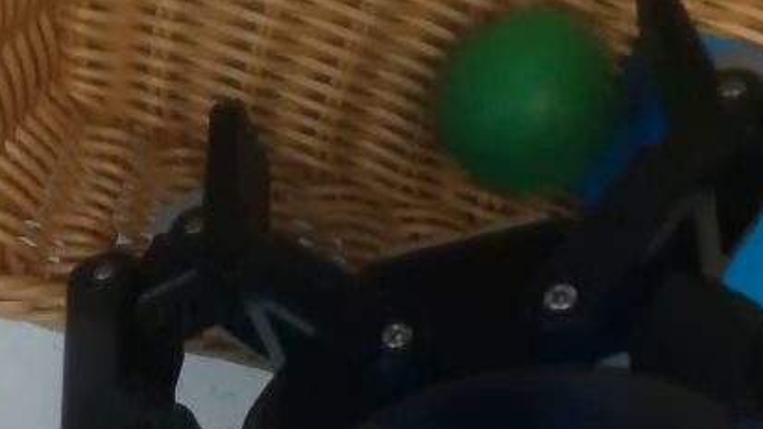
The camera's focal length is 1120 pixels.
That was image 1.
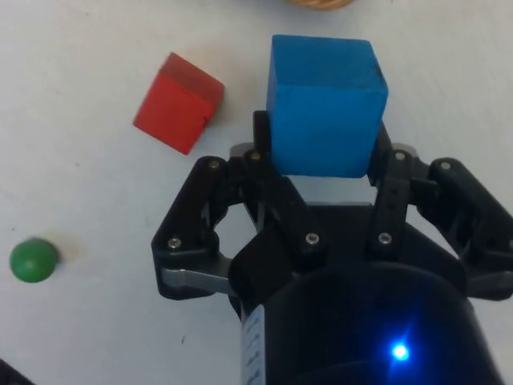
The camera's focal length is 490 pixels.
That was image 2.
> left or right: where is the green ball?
Left
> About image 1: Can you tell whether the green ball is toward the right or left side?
Right
